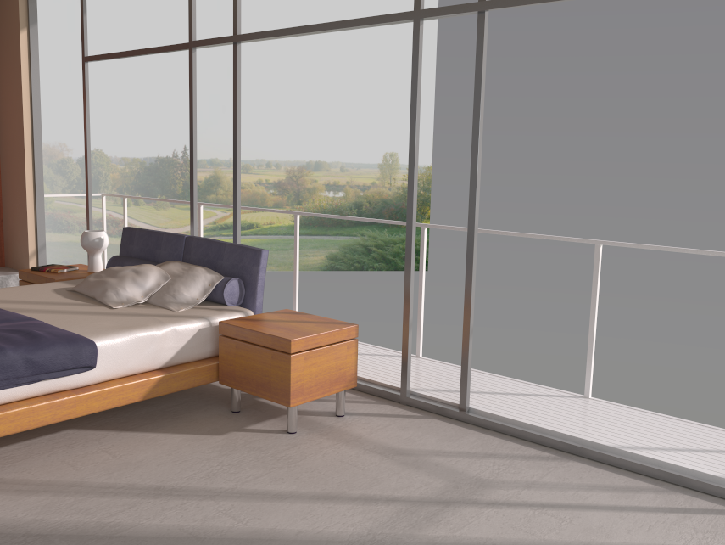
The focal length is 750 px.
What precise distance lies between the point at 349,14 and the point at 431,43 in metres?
2.87

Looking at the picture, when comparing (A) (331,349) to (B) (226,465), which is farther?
(A) (331,349)

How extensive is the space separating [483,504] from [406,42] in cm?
2313

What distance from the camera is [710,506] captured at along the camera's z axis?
3.51 meters

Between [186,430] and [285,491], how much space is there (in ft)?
3.22

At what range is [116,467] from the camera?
374 centimetres

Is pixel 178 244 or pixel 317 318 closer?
pixel 317 318

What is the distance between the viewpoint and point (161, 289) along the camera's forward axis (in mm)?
4945

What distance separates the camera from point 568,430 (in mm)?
4223

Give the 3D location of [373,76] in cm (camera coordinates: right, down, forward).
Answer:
(36, -647, 2487)

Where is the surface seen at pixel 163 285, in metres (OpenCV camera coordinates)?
(-1.33, 0.09, 4.98)

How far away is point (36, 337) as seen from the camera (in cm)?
385

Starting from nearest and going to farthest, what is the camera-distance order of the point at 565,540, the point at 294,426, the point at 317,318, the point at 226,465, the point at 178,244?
1. the point at 565,540
2. the point at 226,465
3. the point at 294,426
4. the point at 317,318
5. the point at 178,244

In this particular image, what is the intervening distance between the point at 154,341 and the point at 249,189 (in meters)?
20.9

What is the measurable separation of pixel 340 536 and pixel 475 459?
1.09 m

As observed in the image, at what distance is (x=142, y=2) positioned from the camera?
76.5 feet

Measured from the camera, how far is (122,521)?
3194 millimetres

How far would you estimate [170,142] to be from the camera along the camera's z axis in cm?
2411

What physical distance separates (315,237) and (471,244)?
21113 millimetres

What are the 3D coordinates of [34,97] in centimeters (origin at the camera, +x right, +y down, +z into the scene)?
(-336, -179, 764)

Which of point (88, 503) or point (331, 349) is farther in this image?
point (331, 349)

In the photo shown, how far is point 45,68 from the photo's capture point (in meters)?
23.1

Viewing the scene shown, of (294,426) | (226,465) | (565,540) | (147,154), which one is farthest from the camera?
(147,154)
